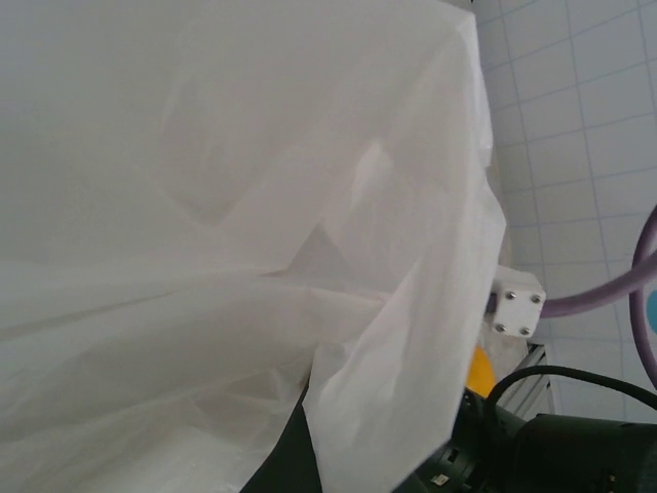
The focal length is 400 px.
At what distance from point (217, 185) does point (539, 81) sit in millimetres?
598

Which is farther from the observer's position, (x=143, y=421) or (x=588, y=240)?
(x=588, y=240)

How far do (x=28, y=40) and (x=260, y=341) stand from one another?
0.213m

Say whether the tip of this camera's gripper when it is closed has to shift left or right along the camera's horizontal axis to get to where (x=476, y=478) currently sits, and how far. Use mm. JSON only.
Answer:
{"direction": "right", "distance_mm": 68}

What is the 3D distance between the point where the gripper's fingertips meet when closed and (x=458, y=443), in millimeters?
119

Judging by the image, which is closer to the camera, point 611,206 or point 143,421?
point 143,421

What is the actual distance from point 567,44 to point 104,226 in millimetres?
691

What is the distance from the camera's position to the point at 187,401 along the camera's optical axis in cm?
24.4

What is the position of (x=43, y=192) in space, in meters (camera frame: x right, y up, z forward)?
(-0.153, 0.030, 0.215)

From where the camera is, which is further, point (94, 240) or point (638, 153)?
point (638, 153)

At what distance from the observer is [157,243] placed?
247mm

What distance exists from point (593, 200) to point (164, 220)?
2.086ft

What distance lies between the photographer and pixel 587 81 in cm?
59.9

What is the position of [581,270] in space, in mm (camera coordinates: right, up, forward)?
(413, -36, 648)

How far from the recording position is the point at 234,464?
236 mm

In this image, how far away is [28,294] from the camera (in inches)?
8.02

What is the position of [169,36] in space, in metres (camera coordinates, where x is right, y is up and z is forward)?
(-0.105, 0.142, 0.267)

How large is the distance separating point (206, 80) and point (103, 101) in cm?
6.9

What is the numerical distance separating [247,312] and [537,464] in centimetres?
16.9

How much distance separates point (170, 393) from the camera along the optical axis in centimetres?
24.1

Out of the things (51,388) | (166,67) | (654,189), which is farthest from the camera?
(654,189)

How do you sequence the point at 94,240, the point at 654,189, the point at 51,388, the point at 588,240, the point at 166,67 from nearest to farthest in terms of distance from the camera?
the point at 51,388 < the point at 94,240 < the point at 166,67 < the point at 654,189 < the point at 588,240

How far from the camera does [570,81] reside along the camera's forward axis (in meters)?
0.614

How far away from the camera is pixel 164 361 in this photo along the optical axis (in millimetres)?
238

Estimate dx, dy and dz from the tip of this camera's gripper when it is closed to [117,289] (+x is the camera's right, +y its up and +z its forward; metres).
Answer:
(-0.121, 0.010, 0.132)

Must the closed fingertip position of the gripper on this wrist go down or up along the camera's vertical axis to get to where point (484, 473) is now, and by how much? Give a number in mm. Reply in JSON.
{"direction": "down", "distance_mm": 71}

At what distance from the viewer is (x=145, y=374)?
23.3 centimetres
